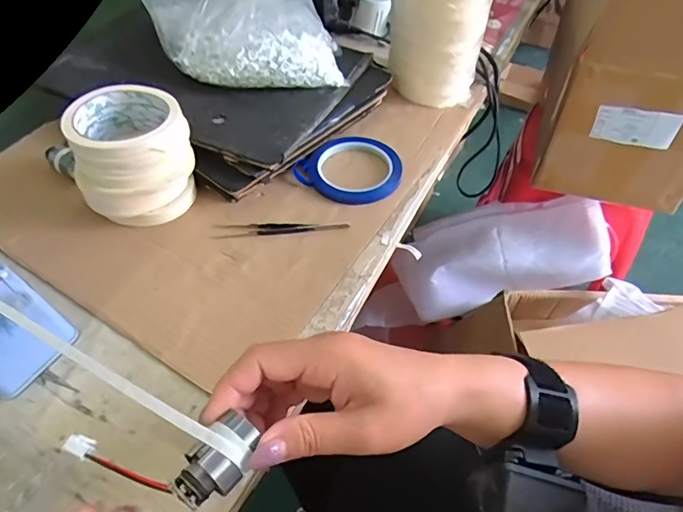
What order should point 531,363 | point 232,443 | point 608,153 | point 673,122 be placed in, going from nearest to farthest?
point 232,443 → point 531,363 → point 673,122 → point 608,153

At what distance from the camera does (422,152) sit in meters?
0.55

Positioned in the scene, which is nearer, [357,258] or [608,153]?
[357,258]

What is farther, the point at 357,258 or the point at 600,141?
the point at 600,141

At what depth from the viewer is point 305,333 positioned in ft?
1.32

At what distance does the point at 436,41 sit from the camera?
1.759ft

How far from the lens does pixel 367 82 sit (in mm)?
567

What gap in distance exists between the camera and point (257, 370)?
0.792 feet

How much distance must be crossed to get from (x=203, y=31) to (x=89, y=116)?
184 millimetres

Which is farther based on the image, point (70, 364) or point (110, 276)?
point (110, 276)

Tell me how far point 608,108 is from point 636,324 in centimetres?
36.7

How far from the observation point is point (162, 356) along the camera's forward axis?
385mm

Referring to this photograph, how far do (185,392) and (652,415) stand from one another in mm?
324

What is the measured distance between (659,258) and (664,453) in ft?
4.31

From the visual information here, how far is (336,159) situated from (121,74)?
273 mm

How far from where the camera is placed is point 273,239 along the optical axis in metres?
0.46

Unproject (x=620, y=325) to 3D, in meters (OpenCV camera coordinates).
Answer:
(0.474, 0.117, 0.803)

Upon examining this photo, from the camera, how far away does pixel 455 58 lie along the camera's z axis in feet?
1.79

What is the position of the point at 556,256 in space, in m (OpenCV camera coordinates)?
(0.423, 0.001, 0.932)

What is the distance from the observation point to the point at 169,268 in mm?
442

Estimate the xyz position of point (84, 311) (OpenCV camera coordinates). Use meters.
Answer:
(-0.221, 0.048, 0.408)

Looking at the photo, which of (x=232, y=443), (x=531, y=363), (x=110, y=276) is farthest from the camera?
(x=110, y=276)

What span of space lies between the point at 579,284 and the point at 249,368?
2.846ft
